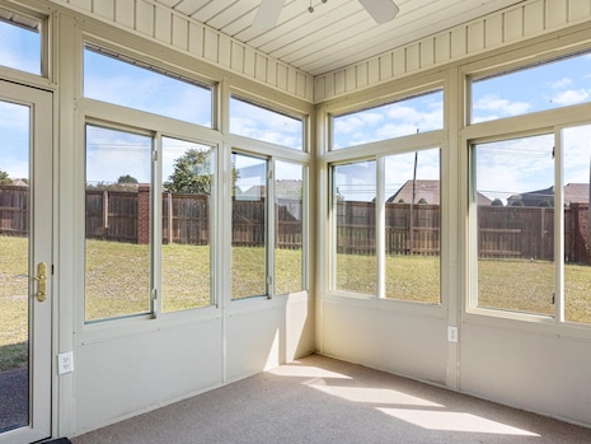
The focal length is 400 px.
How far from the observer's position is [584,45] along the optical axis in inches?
103

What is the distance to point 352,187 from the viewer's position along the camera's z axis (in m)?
4.01

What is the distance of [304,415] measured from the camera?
2.77 meters

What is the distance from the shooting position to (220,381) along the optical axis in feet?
10.9

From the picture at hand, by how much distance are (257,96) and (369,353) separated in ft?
8.46

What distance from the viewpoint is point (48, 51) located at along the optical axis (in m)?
2.56

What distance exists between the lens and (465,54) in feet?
10.2

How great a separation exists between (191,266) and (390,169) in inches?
76.9

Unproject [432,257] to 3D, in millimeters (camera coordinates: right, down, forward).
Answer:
(1174, 306, 3368)

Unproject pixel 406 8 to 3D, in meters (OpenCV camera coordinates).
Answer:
(0.79, -1.50, 2.87)

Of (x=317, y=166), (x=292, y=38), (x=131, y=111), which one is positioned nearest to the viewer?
(x=131, y=111)

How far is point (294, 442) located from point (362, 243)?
1.99 m

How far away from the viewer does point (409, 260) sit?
354cm

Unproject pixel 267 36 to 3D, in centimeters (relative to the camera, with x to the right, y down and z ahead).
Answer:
(-22, -150, 337)

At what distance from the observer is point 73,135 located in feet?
8.61

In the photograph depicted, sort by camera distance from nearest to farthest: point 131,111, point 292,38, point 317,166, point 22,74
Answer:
point 22,74 < point 131,111 < point 292,38 < point 317,166

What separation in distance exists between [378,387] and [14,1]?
3.52m

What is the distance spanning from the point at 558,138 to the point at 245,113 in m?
2.48

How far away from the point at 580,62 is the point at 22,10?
3.49 meters

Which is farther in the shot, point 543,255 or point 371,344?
point 371,344

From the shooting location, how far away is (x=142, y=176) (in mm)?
2970

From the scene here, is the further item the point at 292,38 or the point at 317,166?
the point at 317,166
